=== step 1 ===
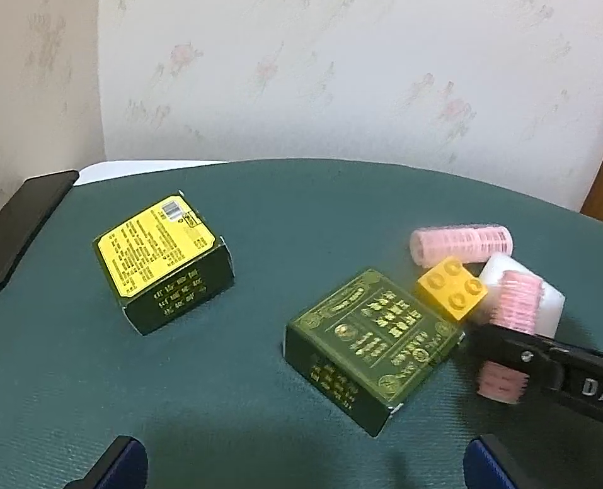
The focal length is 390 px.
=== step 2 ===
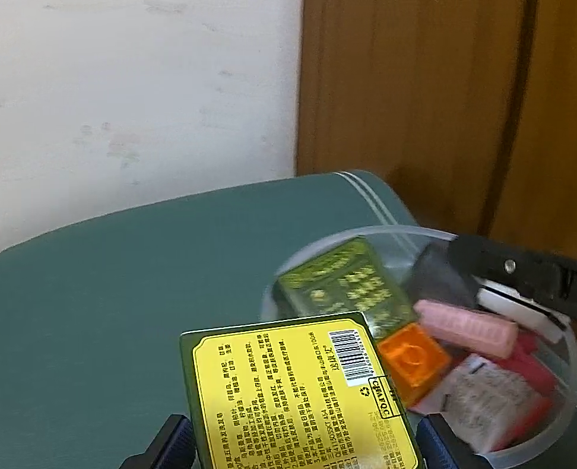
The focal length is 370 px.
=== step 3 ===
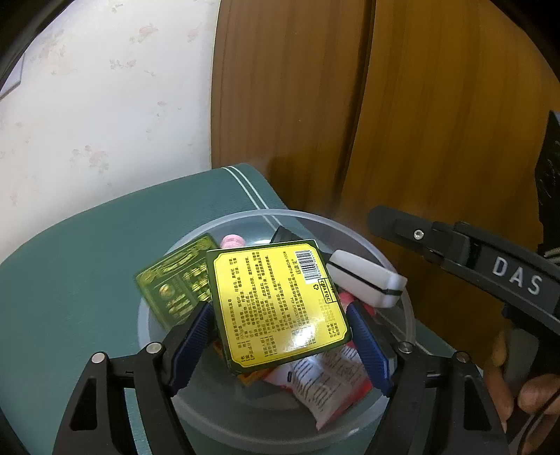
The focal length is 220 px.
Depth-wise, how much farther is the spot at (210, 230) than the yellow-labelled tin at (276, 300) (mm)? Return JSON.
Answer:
{"result_mm": 103}
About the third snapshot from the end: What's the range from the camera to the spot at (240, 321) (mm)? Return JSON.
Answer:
{"result_mm": 218}
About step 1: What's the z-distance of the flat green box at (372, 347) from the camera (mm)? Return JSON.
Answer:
{"result_mm": 170}
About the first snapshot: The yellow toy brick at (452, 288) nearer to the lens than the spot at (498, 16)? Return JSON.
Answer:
{"result": true}
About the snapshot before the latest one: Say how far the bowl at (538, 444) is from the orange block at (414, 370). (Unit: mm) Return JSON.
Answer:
{"result_mm": 89}
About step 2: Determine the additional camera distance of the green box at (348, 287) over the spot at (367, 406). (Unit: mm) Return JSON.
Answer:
{"result_mm": 97}
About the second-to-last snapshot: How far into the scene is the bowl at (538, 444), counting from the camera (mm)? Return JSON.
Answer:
{"result_mm": 146}
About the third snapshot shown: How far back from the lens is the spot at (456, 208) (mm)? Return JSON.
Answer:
{"result_mm": 156}
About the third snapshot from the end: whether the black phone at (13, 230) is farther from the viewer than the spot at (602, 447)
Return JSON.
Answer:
{"result": true}
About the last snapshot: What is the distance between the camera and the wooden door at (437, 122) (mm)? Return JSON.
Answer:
{"result_mm": 137}
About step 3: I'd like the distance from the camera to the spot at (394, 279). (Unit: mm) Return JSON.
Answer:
{"result_mm": 123}
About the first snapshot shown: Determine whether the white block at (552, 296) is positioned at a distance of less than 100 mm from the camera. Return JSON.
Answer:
{"result": false}
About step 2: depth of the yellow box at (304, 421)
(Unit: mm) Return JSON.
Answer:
{"result_mm": 88}
